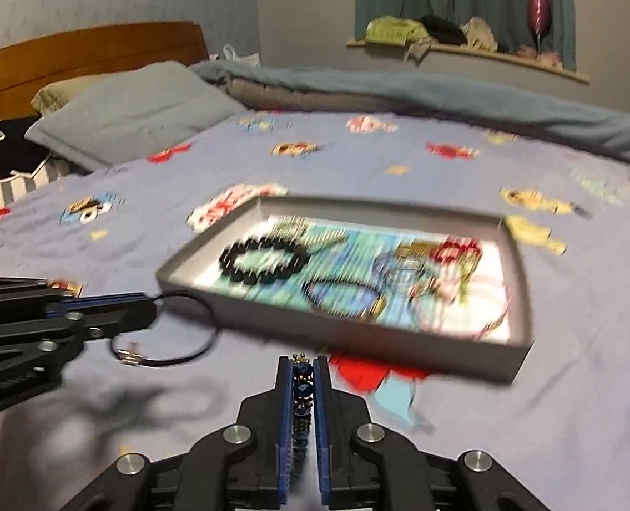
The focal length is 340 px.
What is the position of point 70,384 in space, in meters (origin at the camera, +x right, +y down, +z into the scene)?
(-0.186, 0.095, 0.197)

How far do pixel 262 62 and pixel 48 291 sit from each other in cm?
258.7

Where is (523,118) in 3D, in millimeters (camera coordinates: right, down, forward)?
(661, -450, 879)

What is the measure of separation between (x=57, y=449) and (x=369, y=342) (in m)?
0.225

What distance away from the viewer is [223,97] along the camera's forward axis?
3.867 ft

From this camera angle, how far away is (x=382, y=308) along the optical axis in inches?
10.39

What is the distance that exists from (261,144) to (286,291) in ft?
1.862

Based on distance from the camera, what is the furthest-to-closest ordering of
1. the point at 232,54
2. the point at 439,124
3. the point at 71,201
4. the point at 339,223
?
1. the point at 232,54
2. the point at 439,124
3. the point at 71,201
4. the point at 339,223

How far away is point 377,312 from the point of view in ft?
0.858

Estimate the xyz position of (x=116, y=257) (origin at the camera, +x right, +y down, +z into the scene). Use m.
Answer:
(-0.241, -0.002, 0.366)

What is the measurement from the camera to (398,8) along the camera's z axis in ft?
6.664

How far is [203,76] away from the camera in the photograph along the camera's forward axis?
1.270 metres

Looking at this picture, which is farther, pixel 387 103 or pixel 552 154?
pixel 387 103

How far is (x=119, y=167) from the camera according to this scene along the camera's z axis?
2.207ft

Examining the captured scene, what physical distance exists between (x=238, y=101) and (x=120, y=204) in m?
0.882

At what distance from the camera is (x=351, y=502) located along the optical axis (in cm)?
6.1

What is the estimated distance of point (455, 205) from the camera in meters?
0.435

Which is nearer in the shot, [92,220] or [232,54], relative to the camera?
[92,220]

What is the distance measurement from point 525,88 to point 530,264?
6.866 feet

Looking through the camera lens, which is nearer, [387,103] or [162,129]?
[162,129]

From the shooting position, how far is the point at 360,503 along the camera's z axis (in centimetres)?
6.1

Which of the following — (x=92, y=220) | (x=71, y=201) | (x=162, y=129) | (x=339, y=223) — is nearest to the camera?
(x=339, y=223)

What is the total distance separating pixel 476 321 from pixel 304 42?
7.944 feet
